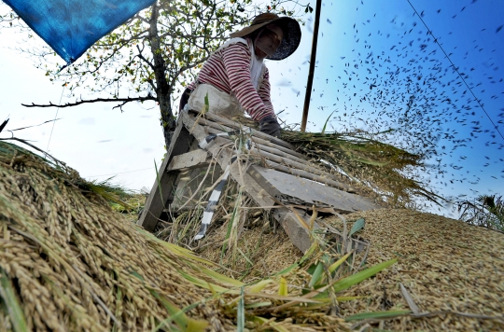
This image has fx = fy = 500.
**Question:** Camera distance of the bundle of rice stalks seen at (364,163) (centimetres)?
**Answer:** 188.6 centimetres

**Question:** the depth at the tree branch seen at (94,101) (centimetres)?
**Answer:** 414.4 centimetres

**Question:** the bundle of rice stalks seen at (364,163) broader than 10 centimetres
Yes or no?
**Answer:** Yes

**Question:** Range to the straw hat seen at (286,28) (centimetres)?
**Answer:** 227.7 centimetres

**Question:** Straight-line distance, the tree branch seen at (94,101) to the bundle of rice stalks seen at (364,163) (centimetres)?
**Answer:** 289.4 centimetres

